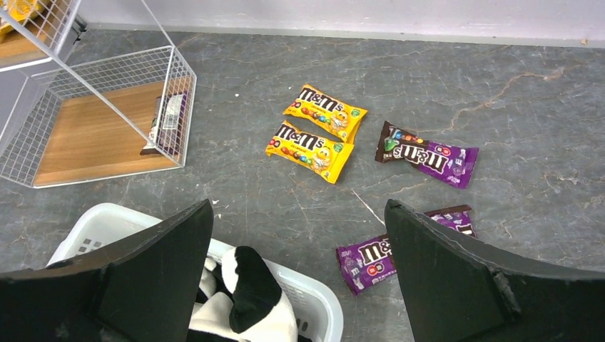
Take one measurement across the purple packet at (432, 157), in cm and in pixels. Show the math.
True size ≈ 12.6 cm
Opposite edges: (379, 142), (472, 169)
Size in the image = √((472 − 379)² + (169 − 142)²) = 97 px
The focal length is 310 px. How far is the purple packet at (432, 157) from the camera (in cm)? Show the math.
Depth = focal length × true size ÷ size in the image = 310 × 12.6 ÷ 97 = 40.3 cm
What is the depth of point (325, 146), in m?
0.451
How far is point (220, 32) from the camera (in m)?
0.636
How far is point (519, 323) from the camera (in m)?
0.059
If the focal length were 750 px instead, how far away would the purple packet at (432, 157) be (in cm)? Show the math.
Depth = focal length × true size ÷ size in the image = 750 × 12.6 ÷ 97 = 97.4 cm
